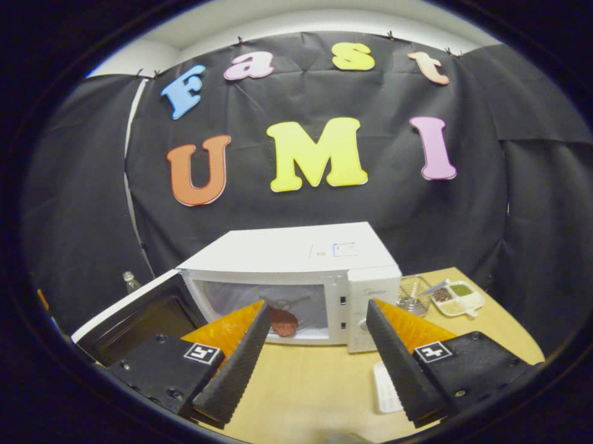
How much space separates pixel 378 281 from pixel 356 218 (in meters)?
0.486

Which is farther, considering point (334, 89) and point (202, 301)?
point (334, 89)

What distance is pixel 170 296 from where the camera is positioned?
288mm

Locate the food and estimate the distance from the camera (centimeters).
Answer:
(283,321), 41.5 centimeters

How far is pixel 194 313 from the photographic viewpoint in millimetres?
330

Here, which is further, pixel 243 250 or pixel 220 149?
pixel 220 149

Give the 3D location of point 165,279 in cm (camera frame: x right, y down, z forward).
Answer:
(-24.1, 11.4, 29.0)

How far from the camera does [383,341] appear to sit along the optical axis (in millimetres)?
90

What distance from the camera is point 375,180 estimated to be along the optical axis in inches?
26.24

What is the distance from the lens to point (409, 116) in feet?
1.936

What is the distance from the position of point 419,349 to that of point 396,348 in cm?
1.4

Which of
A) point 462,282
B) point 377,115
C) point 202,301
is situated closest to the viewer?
point 202,301

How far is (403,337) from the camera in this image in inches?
3.09

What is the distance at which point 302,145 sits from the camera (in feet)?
2.269

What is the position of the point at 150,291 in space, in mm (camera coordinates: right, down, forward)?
(-248, 127, 246)

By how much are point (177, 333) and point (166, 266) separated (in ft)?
2.198

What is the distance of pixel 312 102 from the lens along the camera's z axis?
65.1cm

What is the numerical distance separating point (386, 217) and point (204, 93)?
998 millimetres
